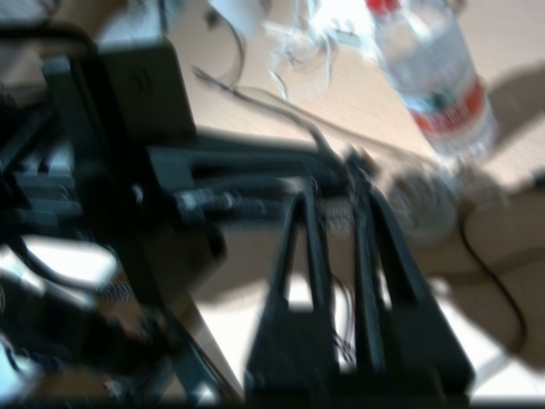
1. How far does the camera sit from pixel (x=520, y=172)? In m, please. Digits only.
0.313
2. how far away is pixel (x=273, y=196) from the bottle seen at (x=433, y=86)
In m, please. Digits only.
0.197
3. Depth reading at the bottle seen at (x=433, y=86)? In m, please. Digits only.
0.273
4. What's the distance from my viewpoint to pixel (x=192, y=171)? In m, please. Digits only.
0.149
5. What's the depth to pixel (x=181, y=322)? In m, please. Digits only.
0.693
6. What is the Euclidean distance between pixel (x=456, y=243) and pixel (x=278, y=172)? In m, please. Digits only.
0.257
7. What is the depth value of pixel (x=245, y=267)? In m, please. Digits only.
0.495
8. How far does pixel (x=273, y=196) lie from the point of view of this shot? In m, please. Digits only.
0.147
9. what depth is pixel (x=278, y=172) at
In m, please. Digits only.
0.138
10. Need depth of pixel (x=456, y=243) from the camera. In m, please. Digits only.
0.326
